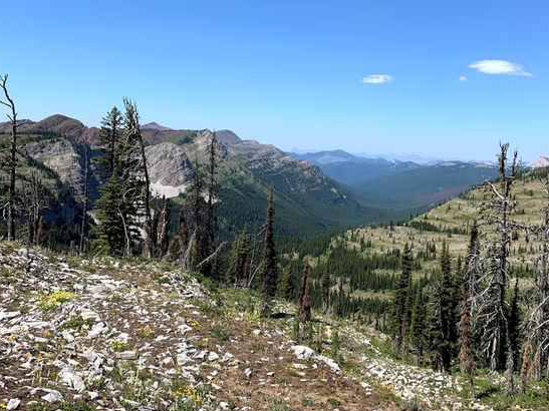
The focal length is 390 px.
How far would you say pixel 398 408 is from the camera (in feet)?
58.6

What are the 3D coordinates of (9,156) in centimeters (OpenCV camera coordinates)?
(-2780, -528, 4304)

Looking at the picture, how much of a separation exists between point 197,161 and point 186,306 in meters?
26.1

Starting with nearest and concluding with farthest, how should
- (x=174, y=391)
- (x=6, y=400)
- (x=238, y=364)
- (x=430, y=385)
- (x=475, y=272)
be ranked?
(x=6, y=400)
(x=174, y=391)
(x=238, y=364)
(x=475, y=272)
(x=430, y=385)

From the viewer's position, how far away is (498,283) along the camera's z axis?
23112 mm

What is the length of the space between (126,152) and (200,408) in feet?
116

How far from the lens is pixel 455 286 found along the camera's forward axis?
2649 inches

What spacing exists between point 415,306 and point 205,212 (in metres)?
45.7

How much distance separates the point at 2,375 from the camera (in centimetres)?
1336

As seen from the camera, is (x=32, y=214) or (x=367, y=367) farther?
(x=32, y=214)

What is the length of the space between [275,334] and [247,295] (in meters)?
17.5

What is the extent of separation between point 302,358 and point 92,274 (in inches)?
651

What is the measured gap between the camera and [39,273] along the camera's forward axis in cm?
2621

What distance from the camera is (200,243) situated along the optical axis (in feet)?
200

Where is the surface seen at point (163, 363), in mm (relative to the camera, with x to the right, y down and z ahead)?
(-4667, 6657, 17697)

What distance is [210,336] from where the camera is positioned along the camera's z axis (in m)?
21.6

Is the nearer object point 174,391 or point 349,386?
point 174,391

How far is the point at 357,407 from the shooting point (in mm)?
17206

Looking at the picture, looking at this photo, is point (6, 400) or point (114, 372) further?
point (114, 372)

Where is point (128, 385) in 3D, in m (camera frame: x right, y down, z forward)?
(-5.06, 6.28, 14.80)

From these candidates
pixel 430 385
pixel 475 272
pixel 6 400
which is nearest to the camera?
pixel 6 400

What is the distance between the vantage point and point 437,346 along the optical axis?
6706 cm

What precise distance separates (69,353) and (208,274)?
53.6 metres
